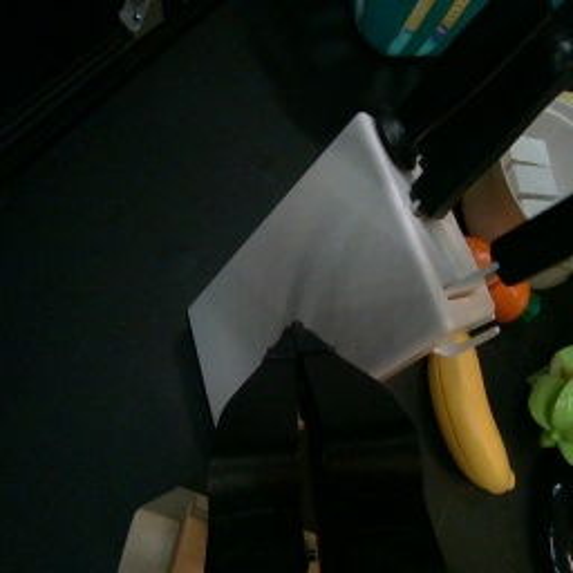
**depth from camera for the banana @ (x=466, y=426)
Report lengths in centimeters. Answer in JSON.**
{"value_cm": 22.0}

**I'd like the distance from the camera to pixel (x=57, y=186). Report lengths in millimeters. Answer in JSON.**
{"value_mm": 211}

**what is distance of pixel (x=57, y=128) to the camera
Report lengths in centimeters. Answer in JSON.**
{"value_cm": 22.0}

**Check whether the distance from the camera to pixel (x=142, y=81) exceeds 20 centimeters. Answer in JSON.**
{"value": true}

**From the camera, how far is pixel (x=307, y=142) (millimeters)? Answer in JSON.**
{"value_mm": 265}

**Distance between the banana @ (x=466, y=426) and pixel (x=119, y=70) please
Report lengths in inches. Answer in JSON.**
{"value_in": 11.6}

